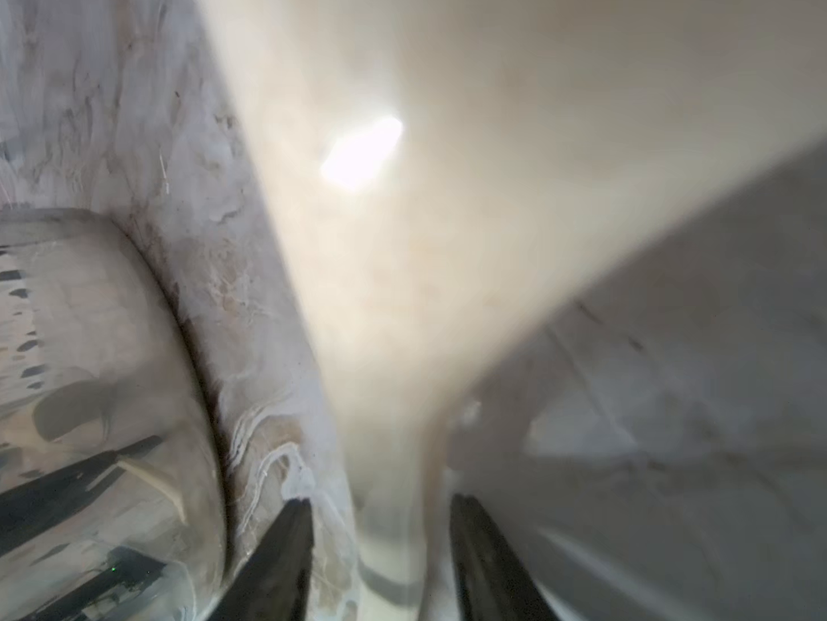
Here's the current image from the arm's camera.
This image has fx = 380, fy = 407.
Q1. How would the gripper need to translate, in its own coordinates, for its tips to touch the spoon seen at (x=390, y=557), in millimeters?
A1. Right: 2 mm / down: 32 mm / forward: 11 mm

